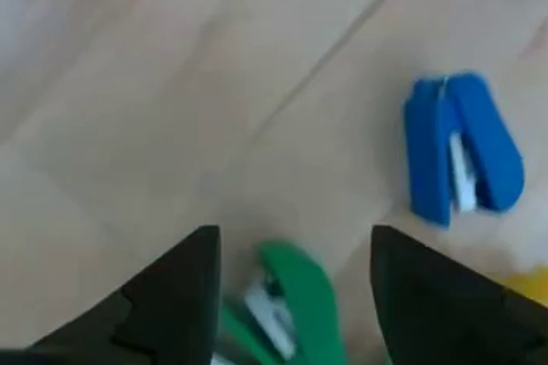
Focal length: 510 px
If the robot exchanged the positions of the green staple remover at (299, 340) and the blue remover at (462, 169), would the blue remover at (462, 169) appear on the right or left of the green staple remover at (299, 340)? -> left
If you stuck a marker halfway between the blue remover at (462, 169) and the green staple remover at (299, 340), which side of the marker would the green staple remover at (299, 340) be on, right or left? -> left
